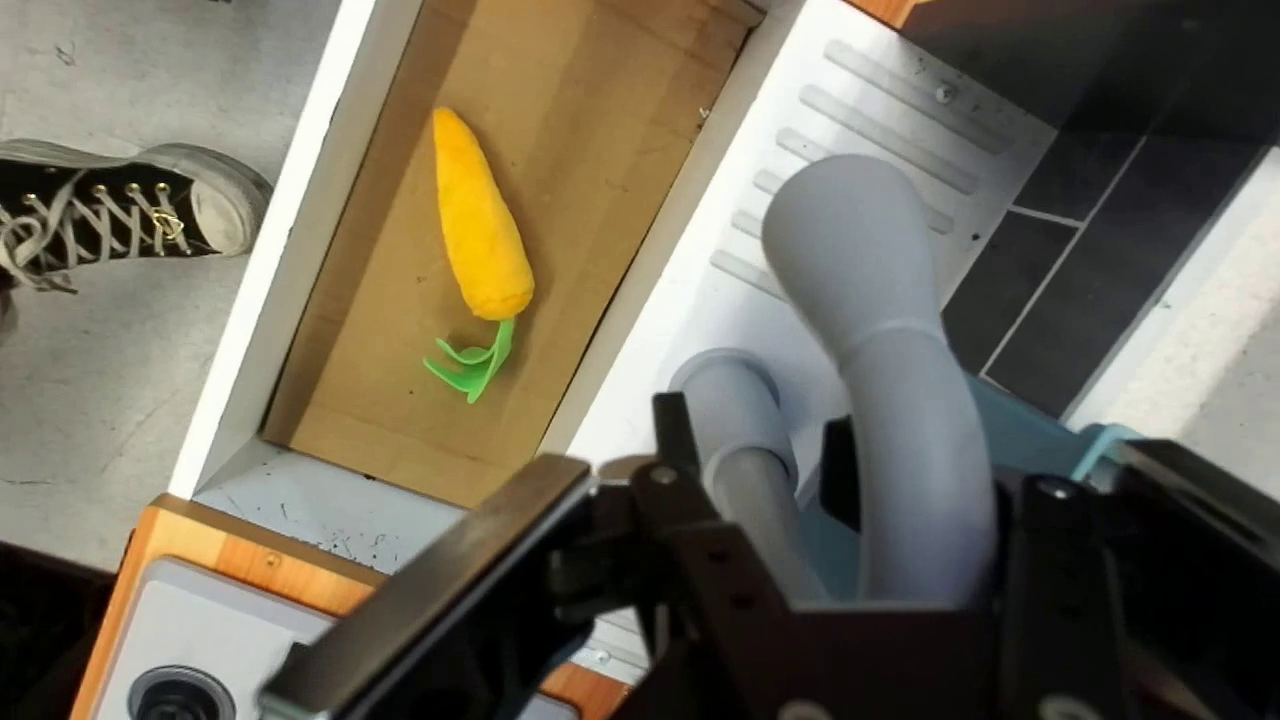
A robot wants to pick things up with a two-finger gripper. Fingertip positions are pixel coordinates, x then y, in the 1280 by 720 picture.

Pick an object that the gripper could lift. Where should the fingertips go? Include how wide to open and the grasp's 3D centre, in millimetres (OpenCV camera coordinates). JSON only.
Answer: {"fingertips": [[426, 248], [552, 258]], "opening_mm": 65, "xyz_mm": [-78, -56, 386]}

